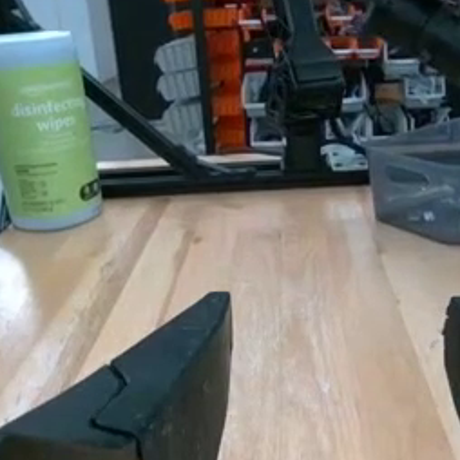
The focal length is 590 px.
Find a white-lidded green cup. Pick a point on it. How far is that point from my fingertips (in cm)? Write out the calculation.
Where the fingertips would meet: at (333, 314), depth ≈ 10.9 cm
White-lidded green cup: at (24, 60), depth ≈ 58.7 cm
Forward = object depth − fingertip depth = 58.7 − 10.9 = 47.8 cm
Right of the fingertips ≈ -26.4 cm
Down from the fingertips ≈ -17.3 cm
Distance = √(forward² + right² + down²) = √(47.8² + (-26.4)² + (-17.3)²) = 57.3 cm
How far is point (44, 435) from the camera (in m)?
0.058
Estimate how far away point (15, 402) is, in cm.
38.2
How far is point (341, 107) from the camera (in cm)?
75.1
